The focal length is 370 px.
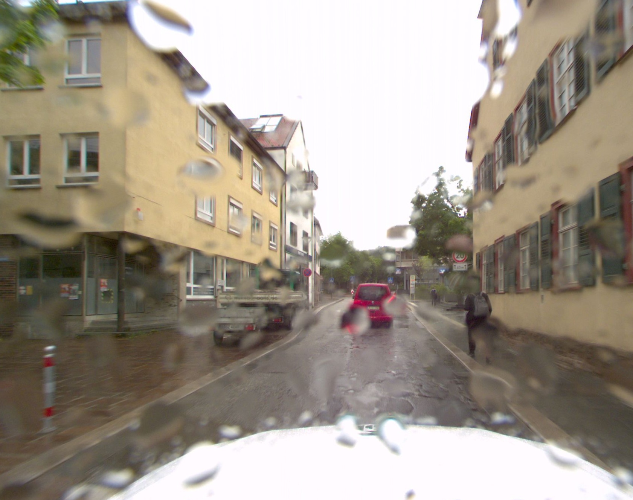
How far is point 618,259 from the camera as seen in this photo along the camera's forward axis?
179 inches

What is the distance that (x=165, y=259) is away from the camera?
1593 centimetres

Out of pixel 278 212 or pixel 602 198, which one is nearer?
pixel 602 198

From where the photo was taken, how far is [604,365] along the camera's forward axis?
470 centimetres

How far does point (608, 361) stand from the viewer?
4.57m

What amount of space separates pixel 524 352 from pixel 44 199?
1522 cm

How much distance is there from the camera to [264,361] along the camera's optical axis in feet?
26.0

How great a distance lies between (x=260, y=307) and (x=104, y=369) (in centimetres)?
724

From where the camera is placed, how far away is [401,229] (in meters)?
75.9

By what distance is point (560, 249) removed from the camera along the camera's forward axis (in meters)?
6.58

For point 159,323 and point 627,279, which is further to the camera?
point 159,323

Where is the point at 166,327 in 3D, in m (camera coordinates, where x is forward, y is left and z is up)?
(14.52, 5.54, -2.96)

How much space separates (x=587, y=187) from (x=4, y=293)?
55.7 ft

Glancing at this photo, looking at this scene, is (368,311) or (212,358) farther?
(368,311)

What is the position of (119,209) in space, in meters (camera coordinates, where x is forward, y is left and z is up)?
(12.93, 6.16, 1.18)

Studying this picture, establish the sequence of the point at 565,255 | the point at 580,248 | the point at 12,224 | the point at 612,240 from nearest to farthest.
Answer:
the point at 612,240
the point at 580,248
the point at 565,255
the point at 12,224

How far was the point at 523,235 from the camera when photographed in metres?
8.68

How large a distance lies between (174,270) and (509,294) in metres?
12.8

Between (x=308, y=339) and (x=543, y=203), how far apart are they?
24.1ft

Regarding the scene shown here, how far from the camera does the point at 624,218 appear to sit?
457cm

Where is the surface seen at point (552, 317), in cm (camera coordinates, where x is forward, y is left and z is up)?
(654, -468, -130)

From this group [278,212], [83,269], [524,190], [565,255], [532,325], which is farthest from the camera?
[278,212]

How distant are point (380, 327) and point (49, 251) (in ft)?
41.8
